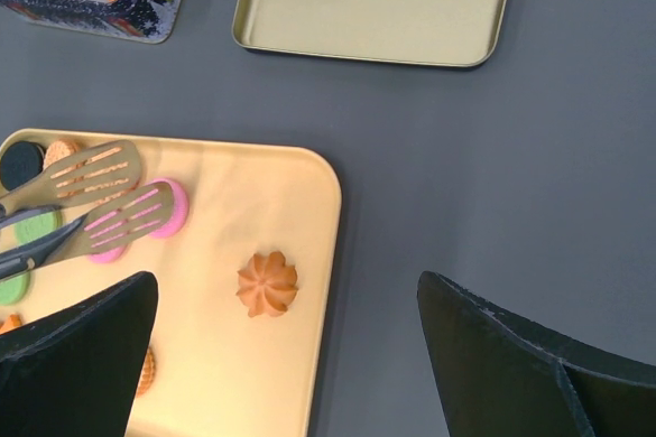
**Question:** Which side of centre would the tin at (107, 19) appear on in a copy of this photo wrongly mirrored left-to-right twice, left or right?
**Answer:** left

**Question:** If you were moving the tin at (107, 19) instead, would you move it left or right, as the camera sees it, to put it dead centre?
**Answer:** right

